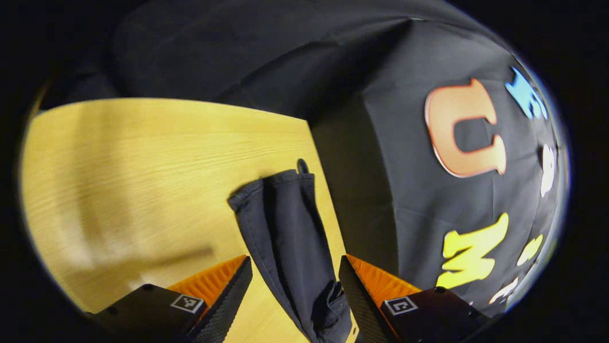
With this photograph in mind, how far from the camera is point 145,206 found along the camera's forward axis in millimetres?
136

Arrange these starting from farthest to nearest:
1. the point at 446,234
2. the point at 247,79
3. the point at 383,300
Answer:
the point at 247,79, the point at 446,234, the point at 383,300

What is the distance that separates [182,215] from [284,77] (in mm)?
485

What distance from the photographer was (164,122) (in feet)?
0.585

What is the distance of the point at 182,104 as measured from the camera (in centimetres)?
20.3

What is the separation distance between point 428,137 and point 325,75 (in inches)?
12.79

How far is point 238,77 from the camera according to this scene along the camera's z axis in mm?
462

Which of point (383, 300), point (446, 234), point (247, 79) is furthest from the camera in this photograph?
point (247, 79)

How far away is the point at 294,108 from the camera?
0.511 m

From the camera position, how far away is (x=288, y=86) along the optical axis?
1.596 ft

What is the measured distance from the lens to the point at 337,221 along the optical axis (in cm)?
51.6

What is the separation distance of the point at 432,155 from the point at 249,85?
55.7 centimetres

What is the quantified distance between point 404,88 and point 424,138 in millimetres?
151

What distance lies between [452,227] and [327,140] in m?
0.455

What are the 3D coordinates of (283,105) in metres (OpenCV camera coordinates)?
(-0.061, -0.227, 0.517)

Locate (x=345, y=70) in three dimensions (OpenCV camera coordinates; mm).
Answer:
(109, -309, 416)

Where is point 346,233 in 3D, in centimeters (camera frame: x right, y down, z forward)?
(12.7, 20.8, 50.5)

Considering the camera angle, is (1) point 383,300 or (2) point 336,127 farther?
(2) point 336,127

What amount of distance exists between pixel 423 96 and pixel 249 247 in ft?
1.728

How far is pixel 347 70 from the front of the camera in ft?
1.356

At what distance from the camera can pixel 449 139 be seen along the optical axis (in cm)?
34.8

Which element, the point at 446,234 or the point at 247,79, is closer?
the point at 446,234

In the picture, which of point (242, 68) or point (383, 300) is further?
point (242, 68)
